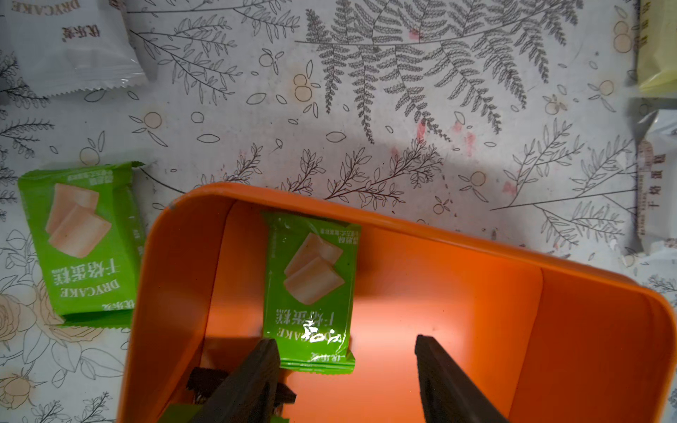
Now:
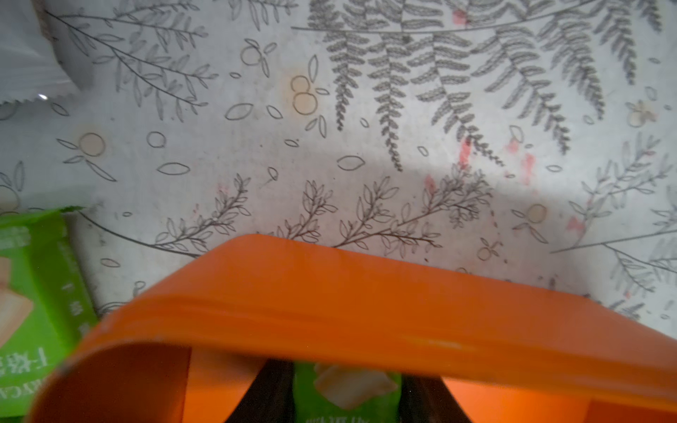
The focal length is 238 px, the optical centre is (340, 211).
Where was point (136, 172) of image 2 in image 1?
[182, 140]
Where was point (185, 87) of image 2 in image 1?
[219, 81]
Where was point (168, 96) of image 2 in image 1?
[207, 87]
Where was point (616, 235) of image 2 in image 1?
[543, 198]
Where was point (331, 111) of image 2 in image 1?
[322, 99]
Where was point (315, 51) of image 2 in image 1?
[311, 57]
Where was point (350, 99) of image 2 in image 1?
[336, 91]
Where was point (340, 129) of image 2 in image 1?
[328, 112]
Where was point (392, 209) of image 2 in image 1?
[367, 172]
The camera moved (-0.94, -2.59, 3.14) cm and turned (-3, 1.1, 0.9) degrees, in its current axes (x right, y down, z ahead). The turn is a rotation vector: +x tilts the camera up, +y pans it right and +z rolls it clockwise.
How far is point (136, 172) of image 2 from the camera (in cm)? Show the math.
In image 1: (182, 140)
Lens distortion: small
Corrected for the turn = (182, 140) rotated by (3, -1.1, -0.9) degrees = (171, 128)
Parallax in y = 128 - 172 = -44 px
Pixels from centre = 128 - 211 = -83 px
Depth = (focal length · move down - pixels from centre · move ahead) / parallax = (238 · (-2.59) - (-83) · 3.14) / (-44) = (-616.42 - (-260.62)) / (-44) = -355.8 / (-44) = 8.1 cm
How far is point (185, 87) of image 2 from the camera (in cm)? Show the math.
In image 1: (219, 81)
Lens distortion: small, but non-square pixels can throw off triangulation
Depth ≈ 8.4 cm
